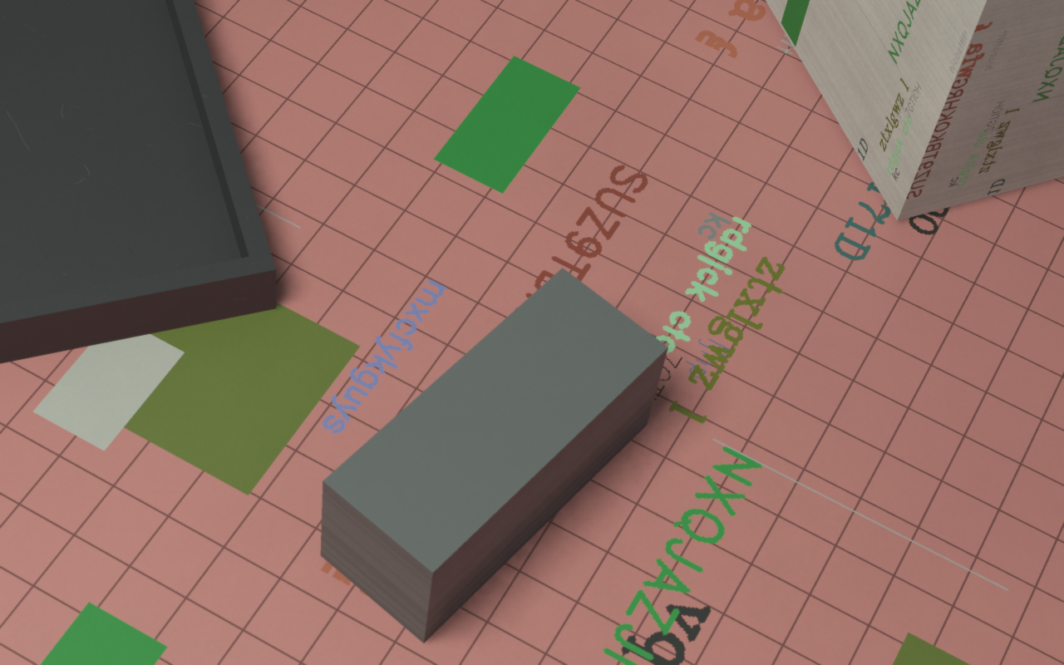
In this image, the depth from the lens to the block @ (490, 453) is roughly 0.344 m.
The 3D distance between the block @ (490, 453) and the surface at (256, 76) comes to 0.118 m.
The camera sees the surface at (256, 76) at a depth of 0.421 m.
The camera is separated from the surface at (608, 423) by 0.359 m.
